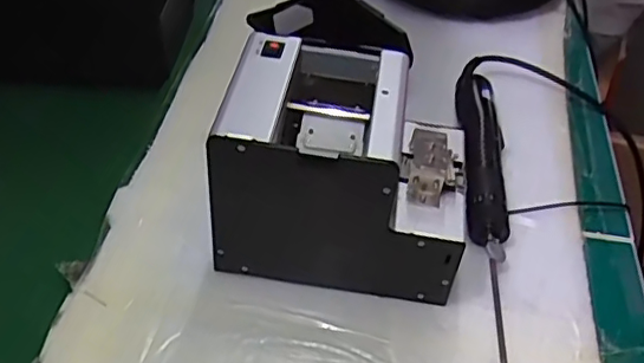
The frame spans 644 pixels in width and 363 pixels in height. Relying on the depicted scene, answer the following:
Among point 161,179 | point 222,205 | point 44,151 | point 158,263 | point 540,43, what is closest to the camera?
point 222,205

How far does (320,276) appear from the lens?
19.97 inches

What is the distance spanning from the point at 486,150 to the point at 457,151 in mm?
72

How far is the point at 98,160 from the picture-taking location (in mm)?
663

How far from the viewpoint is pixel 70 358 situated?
1.519 ft

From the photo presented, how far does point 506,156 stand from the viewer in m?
0.64

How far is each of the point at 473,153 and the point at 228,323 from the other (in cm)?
25.0

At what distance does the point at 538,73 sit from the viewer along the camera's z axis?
70.4 cm

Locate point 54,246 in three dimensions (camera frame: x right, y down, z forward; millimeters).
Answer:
(-263, 64, 669)

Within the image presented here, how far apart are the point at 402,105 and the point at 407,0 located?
40.7 centimetres

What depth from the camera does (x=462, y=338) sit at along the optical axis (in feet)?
1.62

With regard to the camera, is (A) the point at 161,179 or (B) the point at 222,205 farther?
(A) the point at 161,179

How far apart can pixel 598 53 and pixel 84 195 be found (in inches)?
40.84

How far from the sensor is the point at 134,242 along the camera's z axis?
535 millimetres

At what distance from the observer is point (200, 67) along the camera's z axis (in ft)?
2.24

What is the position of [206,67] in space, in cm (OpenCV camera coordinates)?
(-11.7, -11.4, 67.6)

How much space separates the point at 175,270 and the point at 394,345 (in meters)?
0.18

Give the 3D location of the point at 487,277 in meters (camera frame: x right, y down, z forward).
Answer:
(0.130, 0.075, 0.525)

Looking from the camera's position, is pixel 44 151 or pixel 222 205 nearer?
pixel 222 205

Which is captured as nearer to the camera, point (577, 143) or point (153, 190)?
point (153, 190)

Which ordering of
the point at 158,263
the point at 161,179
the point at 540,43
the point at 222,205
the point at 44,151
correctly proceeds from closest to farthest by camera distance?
the point at 222,205, the point at 158,263, the point at 161,179, the point at 44,151, the point at 540,43

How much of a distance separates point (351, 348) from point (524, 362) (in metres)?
0.12

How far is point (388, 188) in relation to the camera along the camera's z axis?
43.2 centimetres
